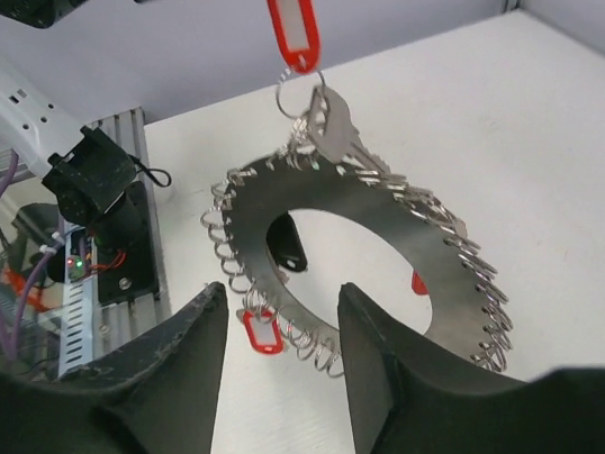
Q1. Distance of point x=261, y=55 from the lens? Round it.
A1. Approximately 77 cm.

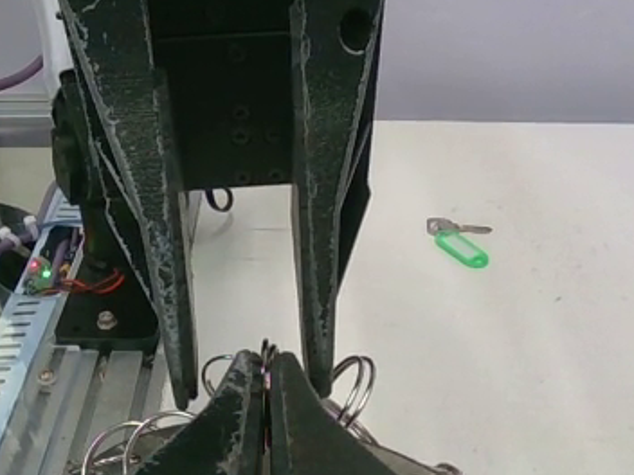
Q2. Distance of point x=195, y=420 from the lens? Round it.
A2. Approximately 10 cm.

